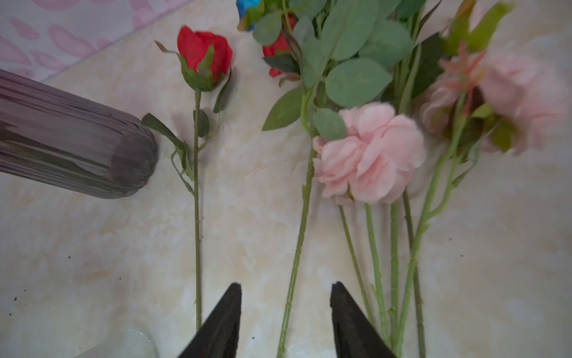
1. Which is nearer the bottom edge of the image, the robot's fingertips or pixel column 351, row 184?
the robot's fingertips
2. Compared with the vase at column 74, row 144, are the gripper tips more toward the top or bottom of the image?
bottom
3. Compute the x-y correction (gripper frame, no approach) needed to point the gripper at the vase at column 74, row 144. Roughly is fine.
left by 19cm, up by 3cm
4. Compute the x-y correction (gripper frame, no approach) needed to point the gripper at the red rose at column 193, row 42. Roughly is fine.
left by 9cm, up by 11cm
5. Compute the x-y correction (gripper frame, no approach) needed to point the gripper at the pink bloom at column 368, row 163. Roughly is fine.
right by 5cm, up by 4cm
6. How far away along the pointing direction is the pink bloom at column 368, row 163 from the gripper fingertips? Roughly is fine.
5cm
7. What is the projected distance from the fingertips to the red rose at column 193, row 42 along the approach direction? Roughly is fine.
19cm
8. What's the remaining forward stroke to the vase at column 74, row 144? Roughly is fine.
12cm
